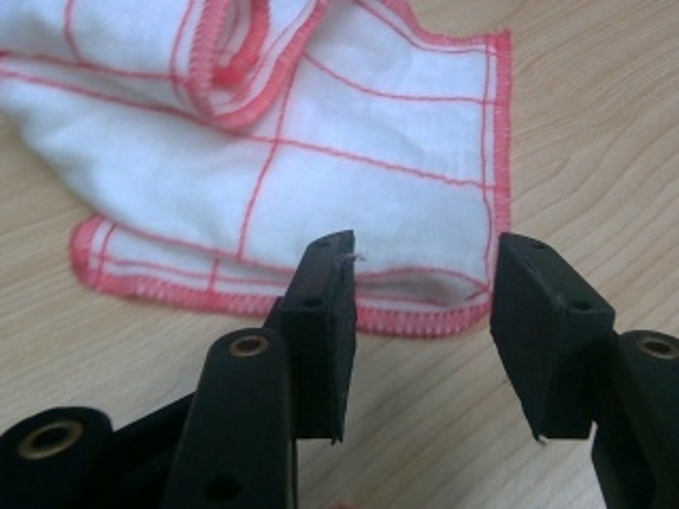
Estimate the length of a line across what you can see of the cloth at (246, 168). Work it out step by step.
Physical size ≈ 16.5 cm
Endpoints: (54, 168), (507, 168)
Apparent size = 507 - 54 = 453 px
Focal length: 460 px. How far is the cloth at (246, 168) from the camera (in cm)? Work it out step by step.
Distance = focal length × physical size / apparent size = 460 × 16.5 / 453 = 16.8 cm
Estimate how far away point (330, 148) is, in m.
0.167
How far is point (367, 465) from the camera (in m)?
0.128
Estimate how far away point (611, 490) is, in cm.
6.6
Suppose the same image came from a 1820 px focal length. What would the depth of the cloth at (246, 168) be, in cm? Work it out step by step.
Distance = focal length × physical size / apparent size = 1820 × 16.5 / 453 = 66.3 cm
